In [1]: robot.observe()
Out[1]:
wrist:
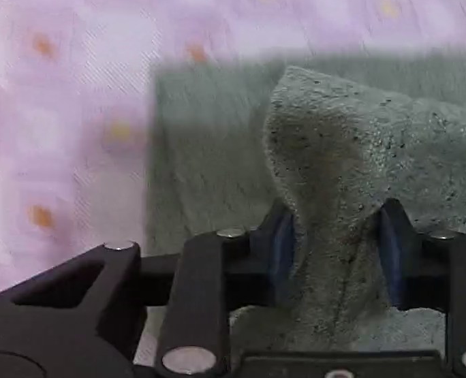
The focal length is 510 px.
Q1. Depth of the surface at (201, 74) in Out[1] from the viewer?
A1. approx. 9.8 inches

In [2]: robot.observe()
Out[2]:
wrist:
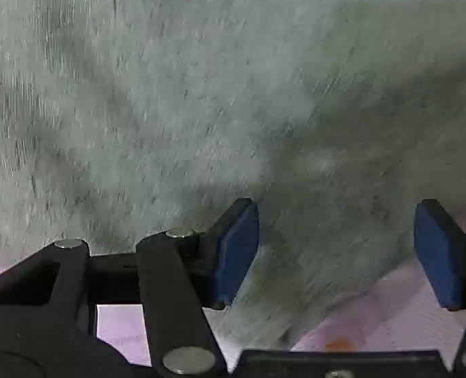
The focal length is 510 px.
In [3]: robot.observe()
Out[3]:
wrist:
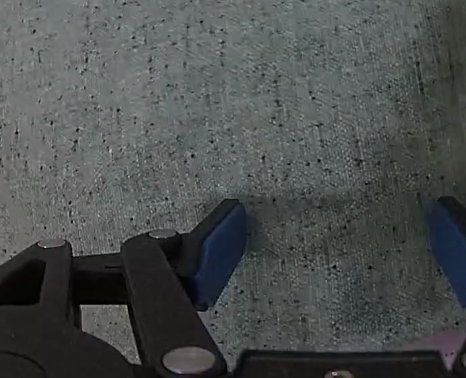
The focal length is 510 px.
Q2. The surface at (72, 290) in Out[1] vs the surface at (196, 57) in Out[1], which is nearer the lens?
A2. the surface at (72, 290) in Out[1]

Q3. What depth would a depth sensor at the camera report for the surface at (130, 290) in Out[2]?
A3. approx. 4.1 inches

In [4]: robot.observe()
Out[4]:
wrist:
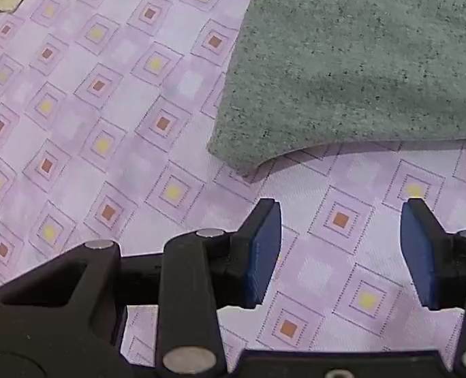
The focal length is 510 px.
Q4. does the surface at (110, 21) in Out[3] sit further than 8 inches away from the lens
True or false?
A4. false

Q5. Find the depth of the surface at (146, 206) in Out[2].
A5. approx. 7.4 inches

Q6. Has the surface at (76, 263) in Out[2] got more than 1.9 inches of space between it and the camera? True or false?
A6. true

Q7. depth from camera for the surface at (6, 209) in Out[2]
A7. approx. 8.0 inches

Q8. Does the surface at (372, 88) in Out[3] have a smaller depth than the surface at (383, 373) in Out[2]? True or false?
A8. false

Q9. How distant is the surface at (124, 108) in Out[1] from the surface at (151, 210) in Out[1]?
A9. approx. 2.0 inches

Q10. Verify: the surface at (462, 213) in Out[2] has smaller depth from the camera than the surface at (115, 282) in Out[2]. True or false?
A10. false

